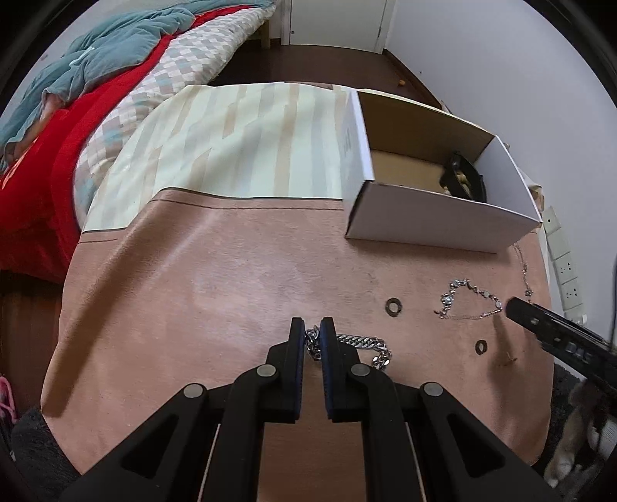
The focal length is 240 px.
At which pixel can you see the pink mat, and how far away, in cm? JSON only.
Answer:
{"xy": [216, 293], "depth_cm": 16.3}

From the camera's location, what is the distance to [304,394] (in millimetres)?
142

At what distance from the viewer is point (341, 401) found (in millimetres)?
63

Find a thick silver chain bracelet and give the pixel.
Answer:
(360,343)

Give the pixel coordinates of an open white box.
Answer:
(435, 192)

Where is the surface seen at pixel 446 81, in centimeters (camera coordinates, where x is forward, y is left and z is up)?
(89.5, -78.8, 104.2)

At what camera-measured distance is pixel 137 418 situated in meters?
0.116

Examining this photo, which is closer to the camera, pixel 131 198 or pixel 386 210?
pixel 386 210

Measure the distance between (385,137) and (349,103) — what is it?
61 millimetres

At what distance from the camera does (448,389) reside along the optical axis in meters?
0.146

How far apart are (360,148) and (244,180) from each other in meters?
0.112

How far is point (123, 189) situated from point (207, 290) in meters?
0.161

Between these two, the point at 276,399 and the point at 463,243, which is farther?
the point at 463,243

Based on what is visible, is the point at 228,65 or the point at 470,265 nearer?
the point at 470,265

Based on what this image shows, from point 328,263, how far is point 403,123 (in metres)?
0.162

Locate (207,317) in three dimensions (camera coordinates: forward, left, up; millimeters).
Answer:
(155, 74, -40)

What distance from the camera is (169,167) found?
198mm

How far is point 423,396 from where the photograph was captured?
0.191 ft

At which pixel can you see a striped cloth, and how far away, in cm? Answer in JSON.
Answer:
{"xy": [239, 142], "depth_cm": 19.7}

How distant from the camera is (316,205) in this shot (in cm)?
19.9

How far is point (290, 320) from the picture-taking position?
0.529 feet
